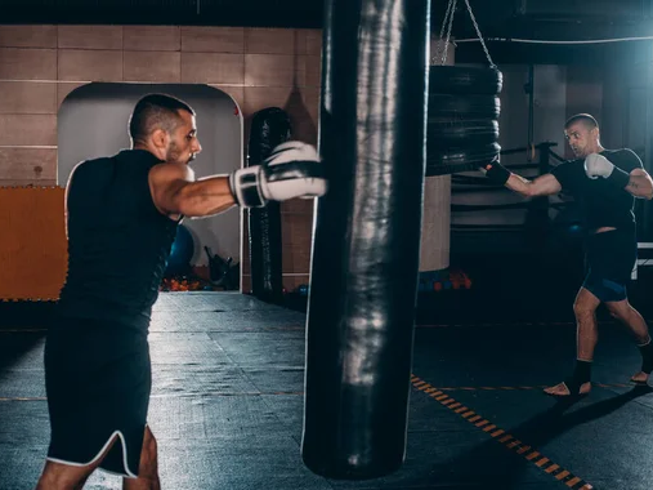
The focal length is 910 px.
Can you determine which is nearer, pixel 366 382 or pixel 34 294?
pixel 366 382

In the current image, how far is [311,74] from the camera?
14931mm

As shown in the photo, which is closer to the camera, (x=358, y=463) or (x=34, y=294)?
(x=358, y=463)

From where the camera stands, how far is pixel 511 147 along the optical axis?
20839 millimetres

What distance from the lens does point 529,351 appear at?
9357 millimetres

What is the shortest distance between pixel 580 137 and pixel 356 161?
4.09 m

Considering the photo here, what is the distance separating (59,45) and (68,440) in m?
12.1

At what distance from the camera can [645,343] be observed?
7.49 meters

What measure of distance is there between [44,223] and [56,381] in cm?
1035

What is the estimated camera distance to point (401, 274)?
3.70 m

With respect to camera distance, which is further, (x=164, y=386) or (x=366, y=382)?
(x=164, y=386)

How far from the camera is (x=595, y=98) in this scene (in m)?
21.3

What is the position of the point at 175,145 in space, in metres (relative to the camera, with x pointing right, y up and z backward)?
(-0.60, 0.39, -3.61)

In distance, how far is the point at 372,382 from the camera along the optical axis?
3.68m

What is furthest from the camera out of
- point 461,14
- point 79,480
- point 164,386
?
point 461,14

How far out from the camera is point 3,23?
14158 millimetres

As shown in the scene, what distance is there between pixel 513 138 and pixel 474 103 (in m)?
16.4

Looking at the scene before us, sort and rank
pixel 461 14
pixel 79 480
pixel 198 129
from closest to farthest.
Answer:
1. pixel 79 480
2. pixel 461 14
3. pixel 198 129

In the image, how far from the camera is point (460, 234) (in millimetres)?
20423

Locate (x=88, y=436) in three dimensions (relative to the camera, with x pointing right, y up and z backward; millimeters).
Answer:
(-880, -706, -3377)

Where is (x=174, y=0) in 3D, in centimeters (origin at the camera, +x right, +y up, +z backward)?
(-238, 382, -1429)

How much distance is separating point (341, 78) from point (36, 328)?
8.34 m

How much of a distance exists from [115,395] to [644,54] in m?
15.2
